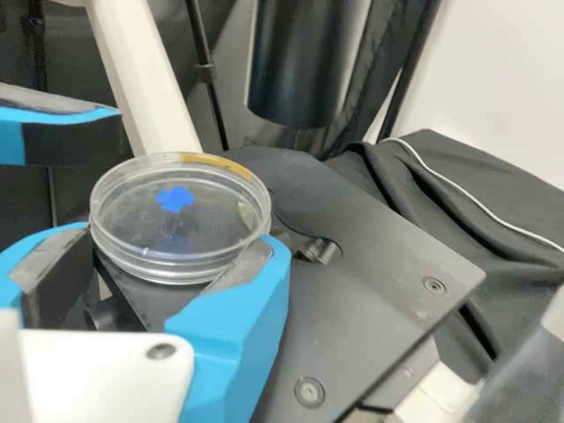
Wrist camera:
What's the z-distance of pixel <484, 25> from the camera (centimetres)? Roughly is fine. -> 79 cm
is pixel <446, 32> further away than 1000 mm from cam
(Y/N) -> N
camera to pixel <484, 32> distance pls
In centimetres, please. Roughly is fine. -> 79 cm
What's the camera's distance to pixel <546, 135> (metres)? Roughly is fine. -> 0.78 m
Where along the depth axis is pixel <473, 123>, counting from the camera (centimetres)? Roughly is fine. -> 87 cm
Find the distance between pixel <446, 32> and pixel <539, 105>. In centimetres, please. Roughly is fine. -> 25 cm
